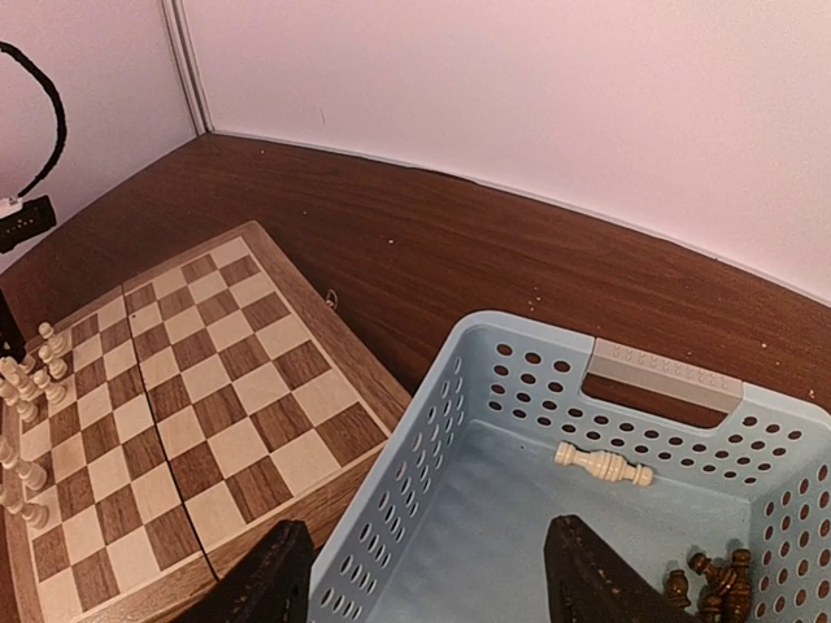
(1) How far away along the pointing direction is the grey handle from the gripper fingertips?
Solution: Around 3.6 inches
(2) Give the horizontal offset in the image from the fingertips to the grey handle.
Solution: Right by 4.3 inches
